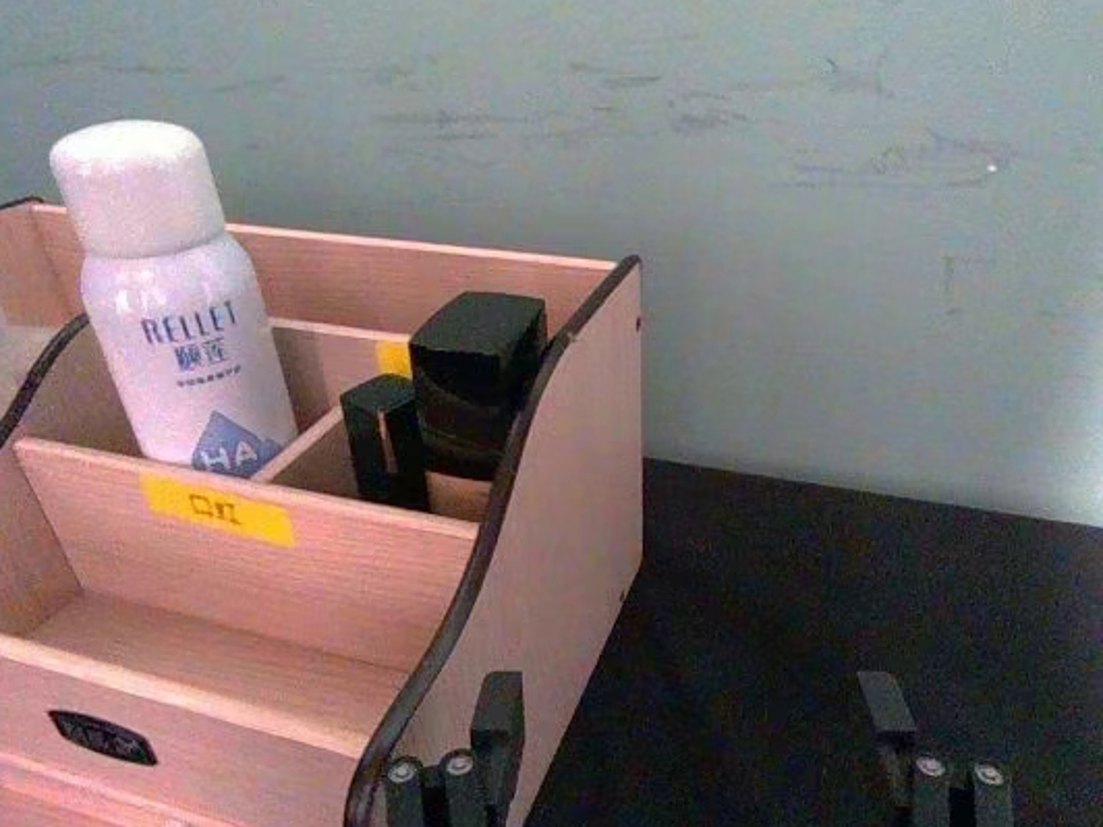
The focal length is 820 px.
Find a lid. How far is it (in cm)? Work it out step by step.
Pixel: (137, 185)
Edge pixels: (117, 121), (156, 254)
Size in pixels = √((156 - 117)² + (254 - 121)²) = 139 px
Real size ≈ 3.5 cm
Distance = focal length × real size / size in pixels = 820 × 3.5 / 139 = 20.6 cm
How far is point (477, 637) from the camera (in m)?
0.198
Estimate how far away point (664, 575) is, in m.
0.344
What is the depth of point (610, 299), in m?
0.256
